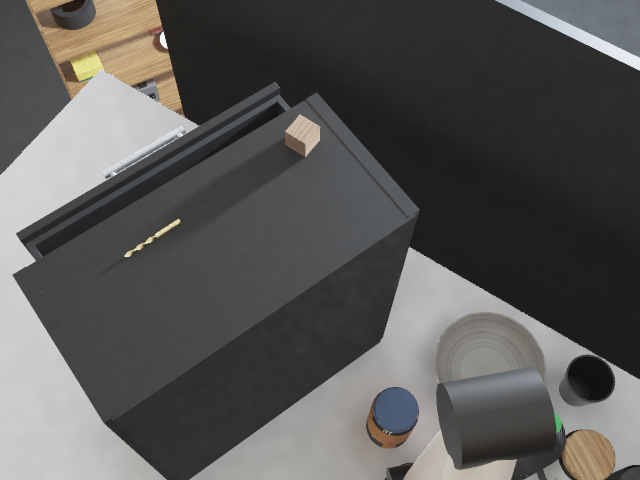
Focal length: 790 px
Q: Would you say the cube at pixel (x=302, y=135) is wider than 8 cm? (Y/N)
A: N
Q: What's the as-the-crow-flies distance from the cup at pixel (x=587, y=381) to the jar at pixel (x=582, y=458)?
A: about 22.1 cm
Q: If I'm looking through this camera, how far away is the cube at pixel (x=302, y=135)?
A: about 93.7 cm
